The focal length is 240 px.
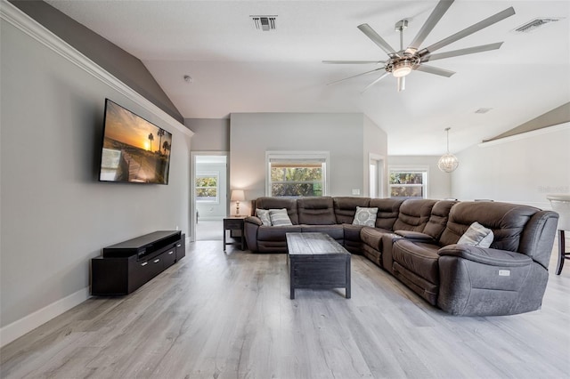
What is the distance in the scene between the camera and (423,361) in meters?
1.62

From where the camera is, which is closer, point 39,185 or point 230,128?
point 39,185

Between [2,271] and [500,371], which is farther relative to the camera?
[2,271]

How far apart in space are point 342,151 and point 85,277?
5052mm

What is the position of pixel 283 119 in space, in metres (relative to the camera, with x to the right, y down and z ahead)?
(-0.03, -1.64, 5.66)

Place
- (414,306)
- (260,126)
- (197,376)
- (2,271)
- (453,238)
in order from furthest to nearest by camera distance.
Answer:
(260,126), (453,238), (414,306), (2,271), (197,376)

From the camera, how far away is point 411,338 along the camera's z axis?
1.87 m

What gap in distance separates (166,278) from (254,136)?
3548 millimetres

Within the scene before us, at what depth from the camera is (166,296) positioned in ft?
8.66

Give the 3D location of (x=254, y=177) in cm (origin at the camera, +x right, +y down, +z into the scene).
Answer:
(-72, -28, 564)

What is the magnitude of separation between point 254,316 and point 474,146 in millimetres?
9096

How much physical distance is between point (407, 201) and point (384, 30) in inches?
111

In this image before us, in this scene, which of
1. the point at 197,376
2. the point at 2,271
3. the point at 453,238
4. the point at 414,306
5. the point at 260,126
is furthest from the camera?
the point at 260,126

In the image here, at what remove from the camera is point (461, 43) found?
3336 mm

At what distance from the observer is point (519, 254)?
222cm

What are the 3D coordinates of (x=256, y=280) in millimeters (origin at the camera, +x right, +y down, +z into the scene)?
(-362, 1179, 3107)

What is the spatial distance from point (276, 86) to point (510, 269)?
169 inches

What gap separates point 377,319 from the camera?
2145 mm

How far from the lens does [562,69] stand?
14.2 ft

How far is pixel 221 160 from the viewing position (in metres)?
9.58

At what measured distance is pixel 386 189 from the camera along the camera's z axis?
6.50m

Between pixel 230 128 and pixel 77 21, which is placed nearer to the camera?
pixel 77 21

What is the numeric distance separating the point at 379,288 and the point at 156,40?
4.30 metres
